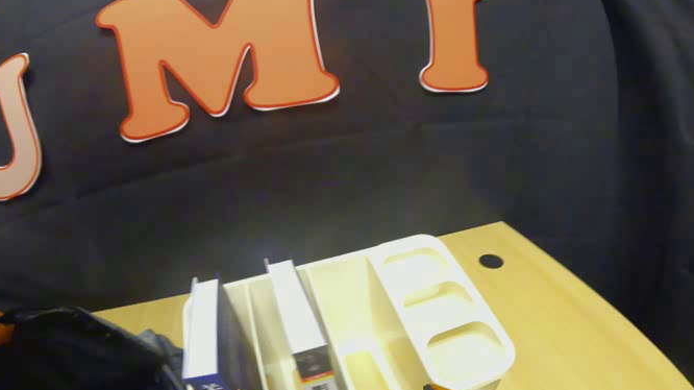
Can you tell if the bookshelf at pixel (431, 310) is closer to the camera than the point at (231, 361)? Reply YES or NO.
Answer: NO
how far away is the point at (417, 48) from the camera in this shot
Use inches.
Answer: 20.7in
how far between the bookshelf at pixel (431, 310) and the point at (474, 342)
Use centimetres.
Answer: 6.9cm
